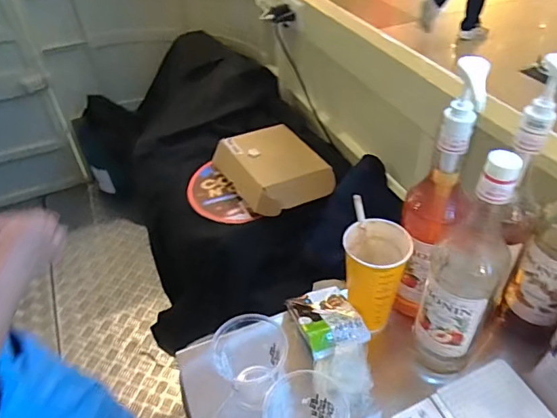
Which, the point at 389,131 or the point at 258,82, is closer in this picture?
the point at 389,131

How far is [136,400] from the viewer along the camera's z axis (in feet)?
4.819

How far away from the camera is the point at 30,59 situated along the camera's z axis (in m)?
1.745

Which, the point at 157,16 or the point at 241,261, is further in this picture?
the point at 157,16

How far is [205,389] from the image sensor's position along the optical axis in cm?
91.5

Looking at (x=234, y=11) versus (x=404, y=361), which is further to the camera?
(x=234, y=11)

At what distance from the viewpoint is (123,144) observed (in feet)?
6.813

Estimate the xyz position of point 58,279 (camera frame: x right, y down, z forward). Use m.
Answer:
(-0.868, 0.278, 1.819)

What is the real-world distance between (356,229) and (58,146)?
1.735 meters

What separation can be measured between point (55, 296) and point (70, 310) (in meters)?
0.099

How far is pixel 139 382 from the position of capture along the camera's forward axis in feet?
4.951

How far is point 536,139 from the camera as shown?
1.626 feet

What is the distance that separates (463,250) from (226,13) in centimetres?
157.8

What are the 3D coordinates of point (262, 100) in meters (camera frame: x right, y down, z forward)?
(-0.051, -0.363, 1.509)

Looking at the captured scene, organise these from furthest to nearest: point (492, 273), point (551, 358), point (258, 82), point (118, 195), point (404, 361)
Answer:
point (118, 195)
point (258, 82)
point (404, 361)
point (551, 358)
point (492, 273)

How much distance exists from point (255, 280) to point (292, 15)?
70.8 centimetres

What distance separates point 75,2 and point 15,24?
0.229 meters

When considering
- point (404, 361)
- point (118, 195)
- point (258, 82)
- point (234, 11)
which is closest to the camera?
point (404, 361)

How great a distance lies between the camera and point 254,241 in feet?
3.685

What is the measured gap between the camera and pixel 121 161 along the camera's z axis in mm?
2095

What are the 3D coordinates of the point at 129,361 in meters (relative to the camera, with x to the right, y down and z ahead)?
(-0.506, 0.518, 1.556)

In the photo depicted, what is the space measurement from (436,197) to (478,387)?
0.248 metres

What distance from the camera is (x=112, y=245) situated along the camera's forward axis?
1.912 meters
